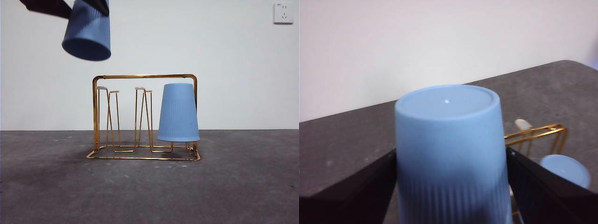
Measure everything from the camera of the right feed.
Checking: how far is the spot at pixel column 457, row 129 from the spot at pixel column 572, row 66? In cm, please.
95.1cm.
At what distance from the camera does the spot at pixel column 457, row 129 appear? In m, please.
0.093m.
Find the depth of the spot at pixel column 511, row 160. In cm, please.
11.7cm.
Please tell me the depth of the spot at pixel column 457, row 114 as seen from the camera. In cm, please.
9.4cm.
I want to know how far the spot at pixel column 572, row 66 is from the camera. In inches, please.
34.6in.
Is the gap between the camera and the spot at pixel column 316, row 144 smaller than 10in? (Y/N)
N.
